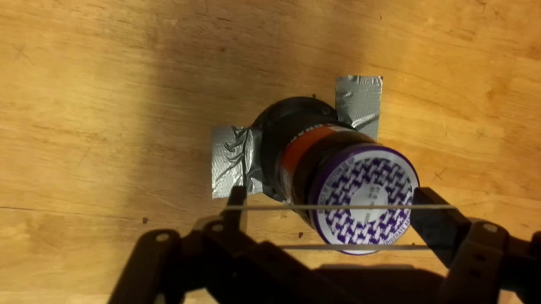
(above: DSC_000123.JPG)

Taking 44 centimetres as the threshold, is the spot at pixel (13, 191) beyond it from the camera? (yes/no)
No.
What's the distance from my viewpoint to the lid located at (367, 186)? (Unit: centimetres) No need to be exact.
17 centimetres.
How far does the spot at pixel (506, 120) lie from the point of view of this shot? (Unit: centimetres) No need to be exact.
35 centimetres.
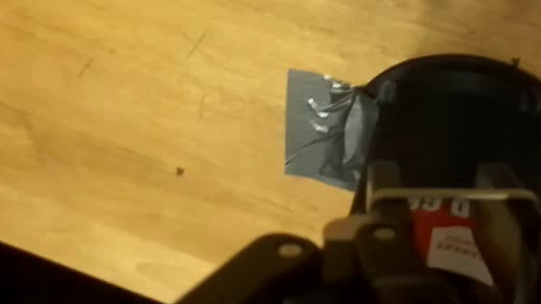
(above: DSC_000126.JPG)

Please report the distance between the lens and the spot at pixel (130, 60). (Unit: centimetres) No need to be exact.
32 centimetres.
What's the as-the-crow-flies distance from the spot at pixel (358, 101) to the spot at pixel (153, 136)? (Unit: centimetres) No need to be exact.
12 centimetres.
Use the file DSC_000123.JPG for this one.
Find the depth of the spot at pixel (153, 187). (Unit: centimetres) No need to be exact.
28 centimetres.
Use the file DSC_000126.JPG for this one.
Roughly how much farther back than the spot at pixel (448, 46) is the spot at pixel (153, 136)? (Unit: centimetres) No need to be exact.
10 centimetres.
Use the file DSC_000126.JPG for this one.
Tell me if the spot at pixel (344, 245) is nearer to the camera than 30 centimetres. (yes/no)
Yes.
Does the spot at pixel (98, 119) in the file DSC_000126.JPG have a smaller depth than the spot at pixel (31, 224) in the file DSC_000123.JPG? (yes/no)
No.
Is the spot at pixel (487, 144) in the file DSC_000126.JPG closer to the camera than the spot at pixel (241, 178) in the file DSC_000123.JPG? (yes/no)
Yes.
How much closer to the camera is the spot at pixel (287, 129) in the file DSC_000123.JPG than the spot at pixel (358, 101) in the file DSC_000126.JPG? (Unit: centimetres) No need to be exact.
4 centimetres.
